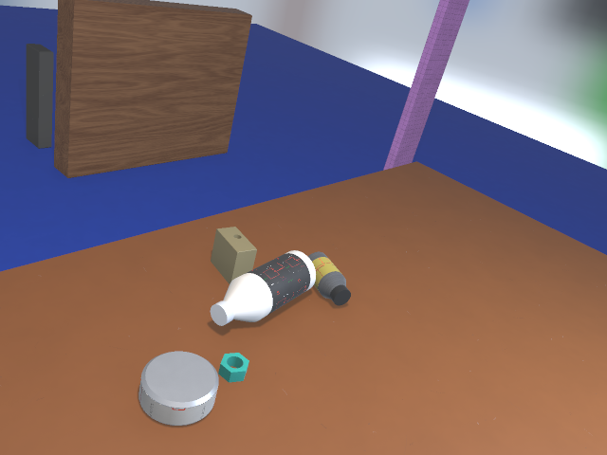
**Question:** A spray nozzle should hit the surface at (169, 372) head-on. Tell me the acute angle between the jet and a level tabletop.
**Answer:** 90°

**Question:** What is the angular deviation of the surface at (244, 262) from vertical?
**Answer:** 0°

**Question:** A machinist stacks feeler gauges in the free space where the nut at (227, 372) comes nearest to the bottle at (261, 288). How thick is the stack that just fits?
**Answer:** 4 centimeters

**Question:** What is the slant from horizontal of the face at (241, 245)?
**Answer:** 0°

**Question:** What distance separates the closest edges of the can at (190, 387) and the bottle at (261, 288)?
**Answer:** 7 centimeters

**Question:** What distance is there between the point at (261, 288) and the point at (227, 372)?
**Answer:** 13 centimeters

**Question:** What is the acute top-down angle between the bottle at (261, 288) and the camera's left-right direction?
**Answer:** 54°

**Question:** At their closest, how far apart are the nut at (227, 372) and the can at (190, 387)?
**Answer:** 2 centimeters

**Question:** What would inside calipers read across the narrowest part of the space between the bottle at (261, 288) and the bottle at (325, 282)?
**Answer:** 1 centimeter

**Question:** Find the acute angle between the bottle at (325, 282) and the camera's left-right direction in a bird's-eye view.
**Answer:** 63°

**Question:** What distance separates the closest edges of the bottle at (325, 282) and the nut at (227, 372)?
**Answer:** 20 centimeters

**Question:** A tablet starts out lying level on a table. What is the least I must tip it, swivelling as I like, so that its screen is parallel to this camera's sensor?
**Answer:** 62°

